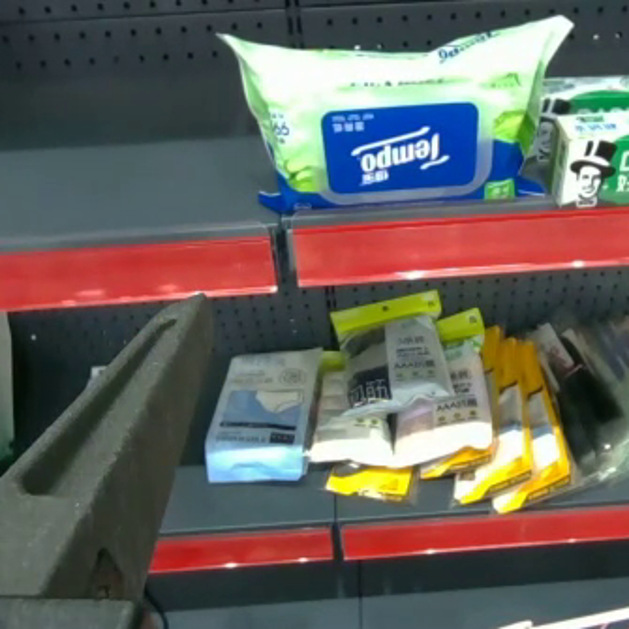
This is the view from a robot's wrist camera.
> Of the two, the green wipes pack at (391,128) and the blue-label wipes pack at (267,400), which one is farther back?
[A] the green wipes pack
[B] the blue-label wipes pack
[B]
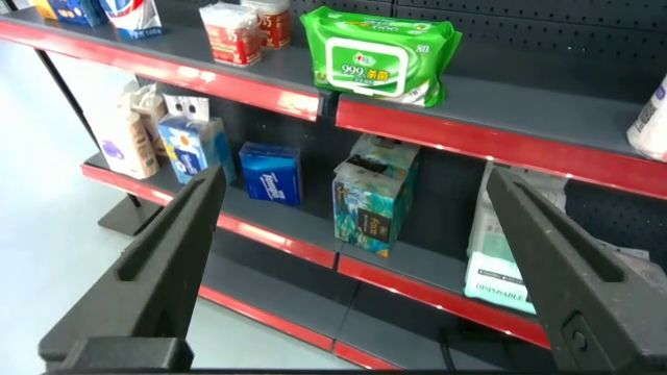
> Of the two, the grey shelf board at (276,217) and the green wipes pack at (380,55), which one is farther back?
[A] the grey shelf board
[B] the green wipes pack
[A]
